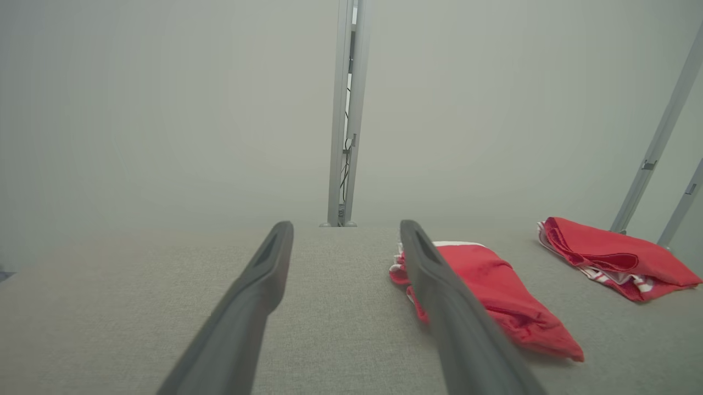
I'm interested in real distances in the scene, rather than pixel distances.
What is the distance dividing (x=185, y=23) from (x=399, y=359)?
2.426ft

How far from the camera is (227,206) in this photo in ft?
2.407

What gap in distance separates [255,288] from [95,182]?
85.2cm

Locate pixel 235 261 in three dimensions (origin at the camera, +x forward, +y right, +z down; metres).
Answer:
(0.369, -0.161, 0.071)

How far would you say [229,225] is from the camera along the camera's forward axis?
755 millimetres

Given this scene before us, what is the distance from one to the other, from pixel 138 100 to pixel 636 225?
1.587 metres

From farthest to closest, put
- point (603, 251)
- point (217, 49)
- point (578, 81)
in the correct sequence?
point (578, 81), point (217, 49), point (603, 251)

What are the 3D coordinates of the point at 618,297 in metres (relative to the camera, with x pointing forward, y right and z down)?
(0.358, 0.370, 0.122)

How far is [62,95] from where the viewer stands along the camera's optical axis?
0.557 m

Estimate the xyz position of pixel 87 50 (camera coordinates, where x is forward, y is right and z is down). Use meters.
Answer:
(0.537, -0.564, -0.342)

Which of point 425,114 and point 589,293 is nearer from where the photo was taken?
point 589,293

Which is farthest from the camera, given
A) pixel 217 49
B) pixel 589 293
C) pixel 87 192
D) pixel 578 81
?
pixel 578 81

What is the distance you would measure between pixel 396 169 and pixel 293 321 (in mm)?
587

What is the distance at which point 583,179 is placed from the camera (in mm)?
873

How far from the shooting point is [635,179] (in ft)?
2.946

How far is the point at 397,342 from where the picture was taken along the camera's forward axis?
262 mm

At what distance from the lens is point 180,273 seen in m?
0.336

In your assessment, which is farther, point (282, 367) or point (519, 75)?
point (519, 75)

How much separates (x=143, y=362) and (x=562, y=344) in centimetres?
37.0

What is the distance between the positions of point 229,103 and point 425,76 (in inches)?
19.51

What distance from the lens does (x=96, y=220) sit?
0.689m

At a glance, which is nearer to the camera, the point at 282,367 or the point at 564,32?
the point at 282,367

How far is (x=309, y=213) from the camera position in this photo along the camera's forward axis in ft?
2.573
